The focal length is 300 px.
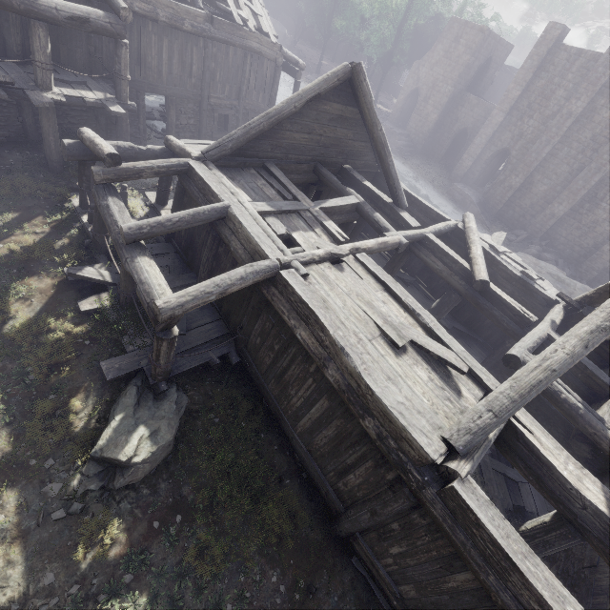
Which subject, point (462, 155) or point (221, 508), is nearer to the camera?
point (221, 508)

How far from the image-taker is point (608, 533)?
16.5ft

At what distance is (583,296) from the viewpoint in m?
8.45

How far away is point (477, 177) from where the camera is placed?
29.9 m

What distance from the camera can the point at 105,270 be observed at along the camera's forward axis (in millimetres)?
8641

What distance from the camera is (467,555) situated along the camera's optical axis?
4.41 m

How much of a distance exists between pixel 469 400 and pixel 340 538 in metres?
4.10

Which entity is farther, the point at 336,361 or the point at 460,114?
the point at 460,114

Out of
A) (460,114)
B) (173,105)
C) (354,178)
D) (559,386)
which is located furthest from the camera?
(460,114)

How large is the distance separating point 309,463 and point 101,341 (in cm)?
585

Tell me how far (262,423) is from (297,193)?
6.65m

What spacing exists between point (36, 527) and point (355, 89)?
1298 centimetres

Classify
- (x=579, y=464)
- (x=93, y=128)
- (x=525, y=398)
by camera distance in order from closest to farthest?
(x=525, y=398)
(x=579, y=464)
(x=93, y=128)

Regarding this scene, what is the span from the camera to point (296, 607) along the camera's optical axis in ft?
18.7

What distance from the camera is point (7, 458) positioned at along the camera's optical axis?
569cm

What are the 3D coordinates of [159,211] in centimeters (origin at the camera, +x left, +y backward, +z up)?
(536, -1124, 346)

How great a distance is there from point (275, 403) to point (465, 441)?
167 inches

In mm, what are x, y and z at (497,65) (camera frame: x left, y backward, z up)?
(-19196, -30484, 23959)

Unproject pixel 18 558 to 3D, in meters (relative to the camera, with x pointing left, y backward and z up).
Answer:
(4.64, -4.95, -4.10)

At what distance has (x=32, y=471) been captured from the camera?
5.70 metres

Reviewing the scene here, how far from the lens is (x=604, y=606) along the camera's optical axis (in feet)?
21.7

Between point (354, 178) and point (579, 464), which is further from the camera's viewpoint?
point (354, 178)

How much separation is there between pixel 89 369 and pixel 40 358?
1.01 m
